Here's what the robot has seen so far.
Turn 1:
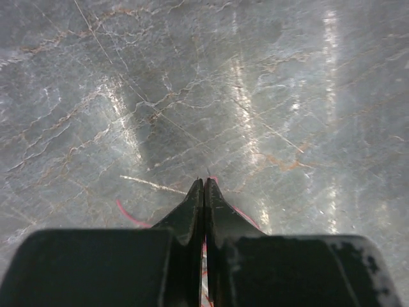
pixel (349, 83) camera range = 7.3 inches
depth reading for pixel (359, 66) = 7.1 inches
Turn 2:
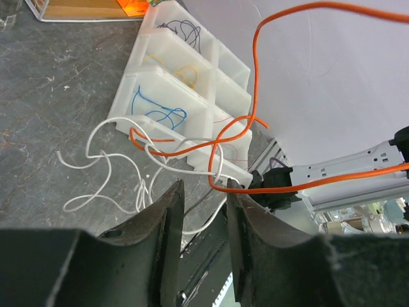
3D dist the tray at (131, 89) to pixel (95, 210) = 8.5 inches
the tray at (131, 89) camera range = 17.8 inches
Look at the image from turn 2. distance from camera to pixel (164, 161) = 19.7 inches
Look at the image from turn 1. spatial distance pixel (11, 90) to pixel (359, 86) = 9.2 inches
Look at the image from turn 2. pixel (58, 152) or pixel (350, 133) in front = pixel (58, 152)
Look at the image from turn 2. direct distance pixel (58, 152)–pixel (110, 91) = 6.2 inches
